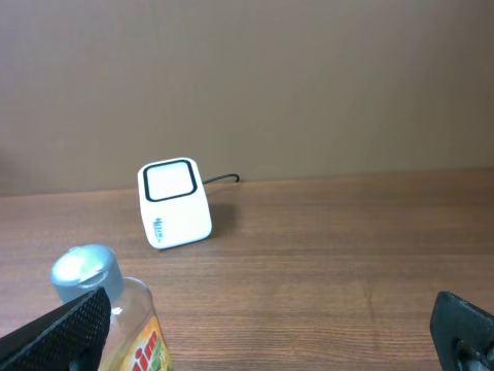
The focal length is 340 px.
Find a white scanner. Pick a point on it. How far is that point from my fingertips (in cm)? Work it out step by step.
Where the fingertips would meet: at (269, 307), depth ≈ 9.5 cm
White scanner: at (176, 217), depth ≈ 45.0 cm
Ahead = object depth − fingertip depth = 45.0 − 9.5 = 35.5 cm
Right of the fingertips ≈ -12.6 cm
Down from the fingertips ≈ 1.0 cm
Distance = √(ahead² + right² + down²) = √(35.5² + (-12.6)² + 1.0²) = 37.7 cm
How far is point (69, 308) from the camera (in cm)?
7.8
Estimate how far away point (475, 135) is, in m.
0.564
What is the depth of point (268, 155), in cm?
61.2
